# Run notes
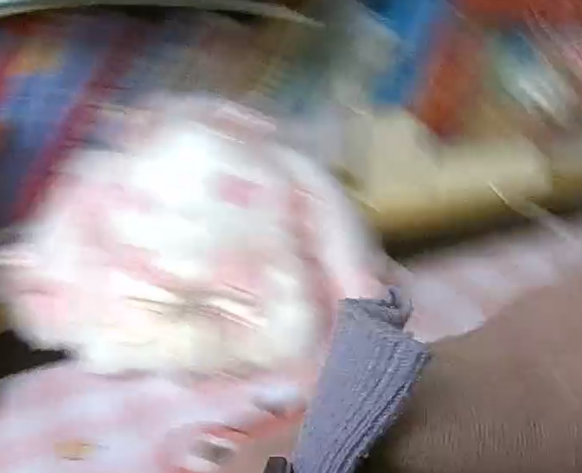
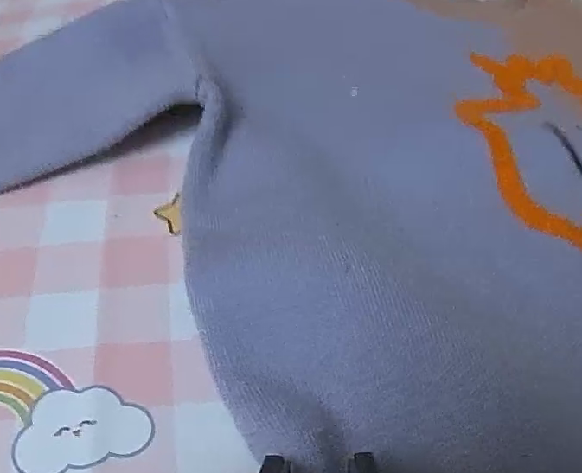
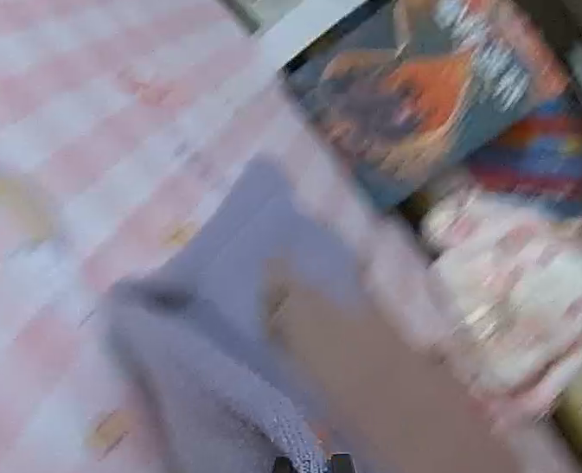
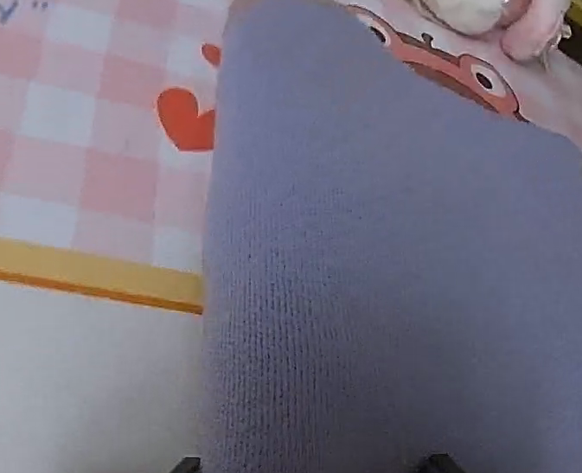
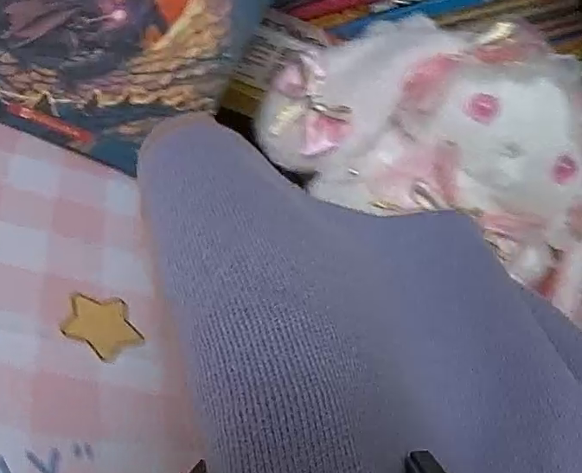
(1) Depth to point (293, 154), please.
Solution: Roughly 0.378 m.
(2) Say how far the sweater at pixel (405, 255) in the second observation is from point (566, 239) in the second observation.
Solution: Roughly 0.071 m.
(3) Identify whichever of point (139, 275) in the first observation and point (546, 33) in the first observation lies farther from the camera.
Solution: Point (546, 33) in the first observation.
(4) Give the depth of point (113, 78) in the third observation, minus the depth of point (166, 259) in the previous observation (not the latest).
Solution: 0.196 m.
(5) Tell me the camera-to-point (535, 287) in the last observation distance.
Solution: Roughly 0.394 m.
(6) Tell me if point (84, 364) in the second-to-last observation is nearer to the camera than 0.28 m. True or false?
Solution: True.
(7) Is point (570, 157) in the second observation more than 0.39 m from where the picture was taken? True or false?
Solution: False.
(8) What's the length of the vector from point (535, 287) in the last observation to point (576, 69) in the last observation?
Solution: Roughly 0.141 m.
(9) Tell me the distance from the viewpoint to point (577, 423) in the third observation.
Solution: Roughly 0.753 m.
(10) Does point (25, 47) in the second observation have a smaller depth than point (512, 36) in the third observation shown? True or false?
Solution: True.
